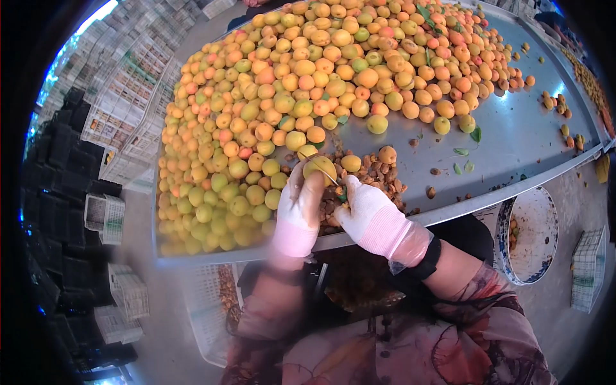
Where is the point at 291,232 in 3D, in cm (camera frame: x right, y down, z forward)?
(-4.0, 4.4, 25.1)

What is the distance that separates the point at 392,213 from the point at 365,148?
0.227m

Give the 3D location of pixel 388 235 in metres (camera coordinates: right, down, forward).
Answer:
(0.082, 0.045, 0.233)

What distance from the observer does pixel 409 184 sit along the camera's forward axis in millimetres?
383

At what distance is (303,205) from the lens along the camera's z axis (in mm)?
249

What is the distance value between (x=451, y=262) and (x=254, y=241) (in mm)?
373

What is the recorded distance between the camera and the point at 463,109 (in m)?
0.348

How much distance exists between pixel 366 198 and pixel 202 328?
0.903m

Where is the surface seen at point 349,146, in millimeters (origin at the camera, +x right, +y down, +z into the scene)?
(62, -116, 431)

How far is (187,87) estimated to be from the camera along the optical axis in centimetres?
44.8

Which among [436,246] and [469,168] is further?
[469,168]

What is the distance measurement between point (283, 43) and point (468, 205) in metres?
0.561

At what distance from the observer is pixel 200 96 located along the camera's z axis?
0.461 metres

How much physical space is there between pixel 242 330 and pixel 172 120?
0.674 metres

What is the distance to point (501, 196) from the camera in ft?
0.918

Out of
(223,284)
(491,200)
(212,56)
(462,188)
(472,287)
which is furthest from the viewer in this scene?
(223,284)

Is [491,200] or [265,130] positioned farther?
[265,130]

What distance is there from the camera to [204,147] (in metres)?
0.461

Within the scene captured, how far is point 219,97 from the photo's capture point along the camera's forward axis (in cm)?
48.2

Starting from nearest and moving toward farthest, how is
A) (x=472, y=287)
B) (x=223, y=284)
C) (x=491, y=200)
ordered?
(x=472, y=287)
(x=491, y=200)
(x=223, y=284)

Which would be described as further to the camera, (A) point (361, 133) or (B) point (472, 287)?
(A) point (361, 133)

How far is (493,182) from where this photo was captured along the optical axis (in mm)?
333

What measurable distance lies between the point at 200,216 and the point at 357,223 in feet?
1.183
